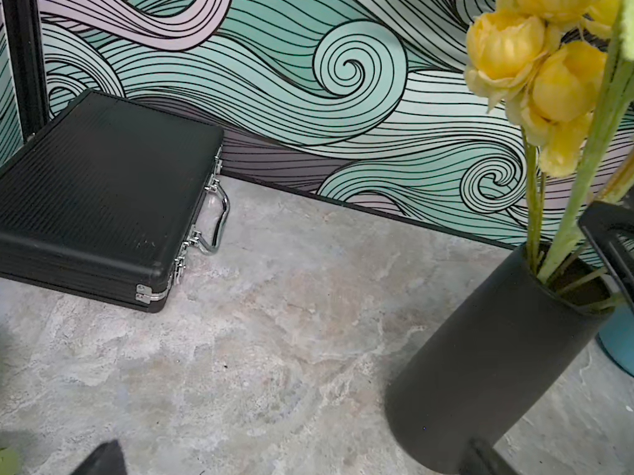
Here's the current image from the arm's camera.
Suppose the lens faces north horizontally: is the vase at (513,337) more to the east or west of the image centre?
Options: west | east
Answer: east
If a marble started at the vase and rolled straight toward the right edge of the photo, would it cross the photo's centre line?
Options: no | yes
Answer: no
